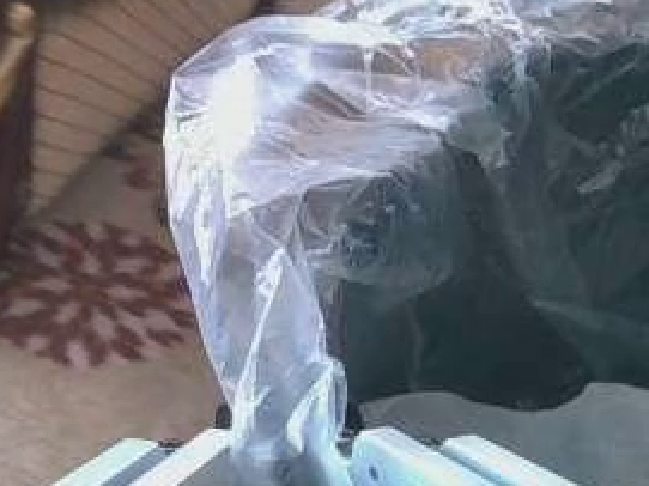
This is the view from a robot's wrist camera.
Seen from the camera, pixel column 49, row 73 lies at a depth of 84.2 centimetres.
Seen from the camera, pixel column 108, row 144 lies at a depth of 114.2 centimetres.
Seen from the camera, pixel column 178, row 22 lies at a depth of 111.6 centimetres.
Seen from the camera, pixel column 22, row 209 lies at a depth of 88.0 centimetres.
